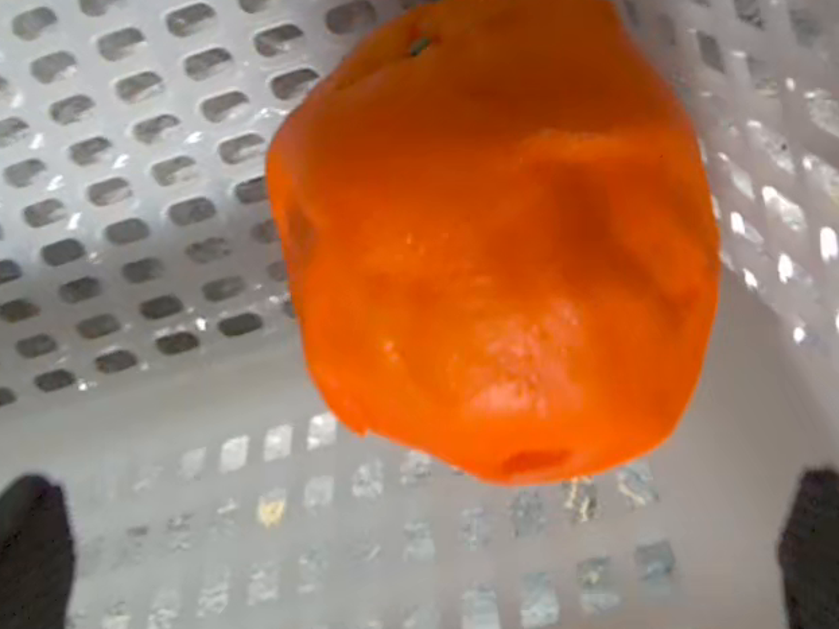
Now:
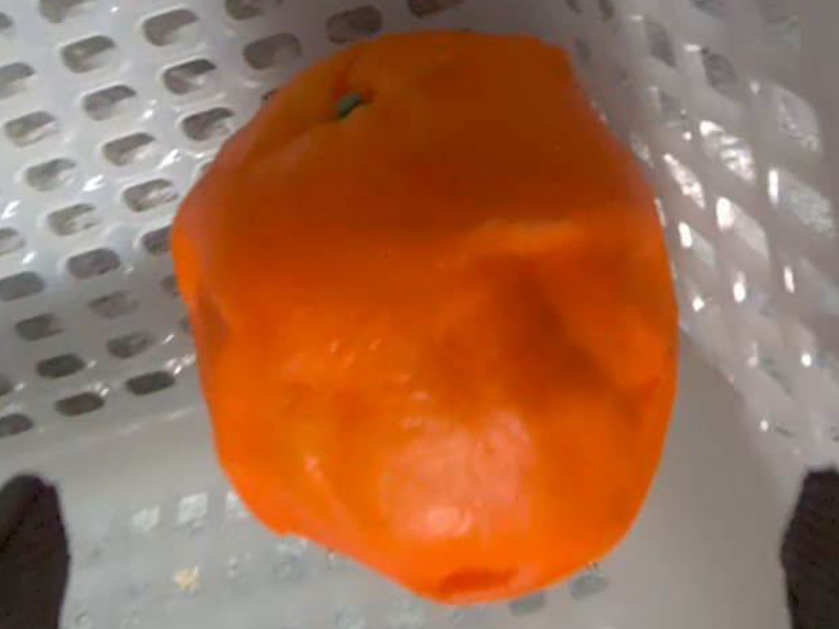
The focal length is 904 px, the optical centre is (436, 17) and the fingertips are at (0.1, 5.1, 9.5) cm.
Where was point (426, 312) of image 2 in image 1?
[488, 208]
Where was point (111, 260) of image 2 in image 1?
[207, 208]
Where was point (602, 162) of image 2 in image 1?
[645, 87]
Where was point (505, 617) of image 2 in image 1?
[560, 522]
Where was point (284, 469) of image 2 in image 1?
[364, 355]
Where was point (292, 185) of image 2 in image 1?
[371, 106]
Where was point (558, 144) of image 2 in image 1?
[605, 71]
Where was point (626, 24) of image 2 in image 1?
out of view
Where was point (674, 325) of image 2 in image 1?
[713, 248]
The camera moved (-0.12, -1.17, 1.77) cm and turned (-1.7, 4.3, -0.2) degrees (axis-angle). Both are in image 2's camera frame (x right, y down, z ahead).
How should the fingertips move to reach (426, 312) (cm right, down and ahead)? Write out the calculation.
Match in image 1: (488, 208)
Lens distortion: small
Corrected for the turn = (488, 208) rotated by (1.7, -4.3, 0.2) degrees = (419, 180)
Disparity in y = 180 − 312 = -132 px
Pixels from centre = 180 − 17 = 163 px
Depth = (focal length × move down − pixels from centre × move ahead) / disparity = (904 × (-1.17) − 163 × 1.77) / (-132) = (-1057.68 − 288.51) / (-132) = -1346.19 / (-132) = 10.2 cm
Right of the camera ≈ -0.1 cm
Down from the camera ≈ 3.1 cm
Offset = (right, down, depth) − fingertips = (-0.1, 3.1, 10.2) − (0.1, 5.1, 9.5) = (-0.2, -2.0, 0.7) cm
Between the fingers? maybe
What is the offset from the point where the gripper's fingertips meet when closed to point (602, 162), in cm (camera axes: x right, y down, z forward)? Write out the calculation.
Match in image 1: (645, 87)
Lens distortion: small
Corrected for the turn = (645, 87) rotated by (1.7, -4.3, 0.2) degrees = (574, 60)
Disparity in y = 60 − 162 = -102 px
Pixels from centre = 60 − 17 = 43 px
Depth = (focal length × move down − pixels from centre × move ahead) / disparity = (904 × (-1.17) − 43 × 1.77) / (-102) = (-1057.68 − 76.11) / (-102) = -1133.79 / (-102) = 11.1 cm
Right of the camera = (x − centre x) × depth / focal length = (602 − 436) × 11.1 / 904 = 2.0 cm
Down from the camera = (y − centre y) × depth / focal length = (162 − 17) × 11.1 / 904 = 1.8 cm
Offset = (right, down, depth) − fingertips = (2.0, 1.8, 11.1) − (0.1, 5.1, 9.5) = (1.9, -3.3, 1.6) cm
Between the fingers? no
